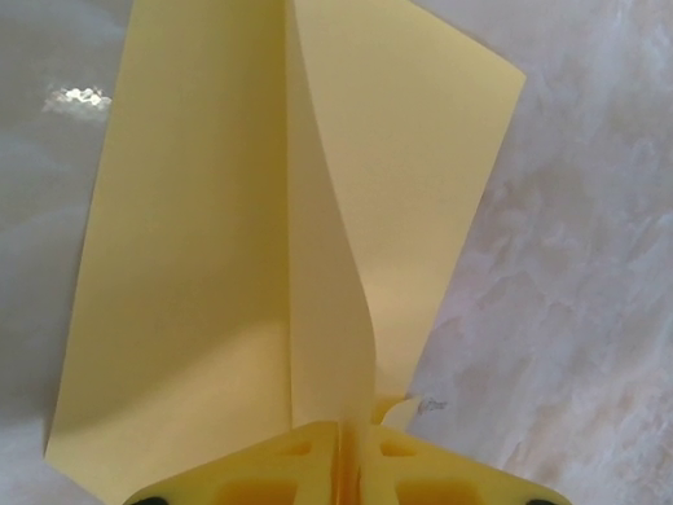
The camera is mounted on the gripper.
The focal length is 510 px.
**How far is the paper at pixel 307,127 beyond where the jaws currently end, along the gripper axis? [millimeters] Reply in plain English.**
Looking down the gripper's axis, the fingertips are behind the paper at pixel 307,127 by 40 mm.

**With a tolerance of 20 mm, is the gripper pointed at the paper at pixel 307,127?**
no

